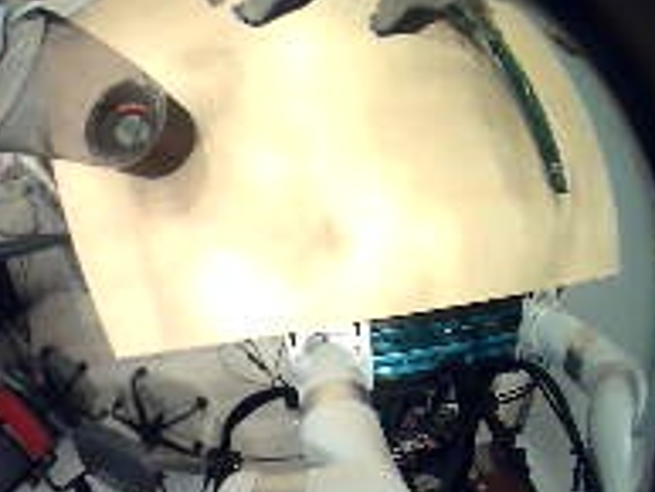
[request] Would the spot at (134,127) be more than 40 centimetres from the camera in this shot?
[reply] No
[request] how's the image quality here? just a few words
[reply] blurry with an overexposed tabletop
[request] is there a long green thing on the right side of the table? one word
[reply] yes
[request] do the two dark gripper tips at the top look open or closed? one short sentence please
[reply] they look open, with a clear gap between them.
